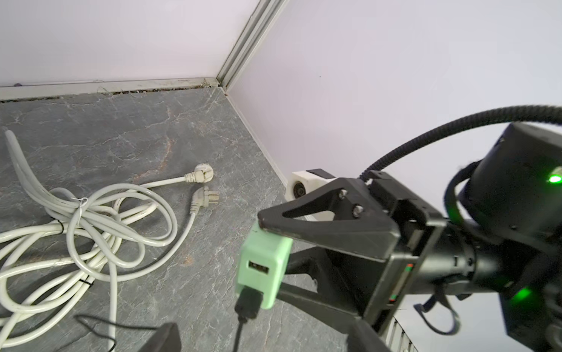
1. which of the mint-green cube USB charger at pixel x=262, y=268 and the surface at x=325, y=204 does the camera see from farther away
the surface at x=325, y=204
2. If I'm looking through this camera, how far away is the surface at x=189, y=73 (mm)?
598 mm
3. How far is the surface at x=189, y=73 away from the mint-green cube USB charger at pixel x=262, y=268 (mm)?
573 mm
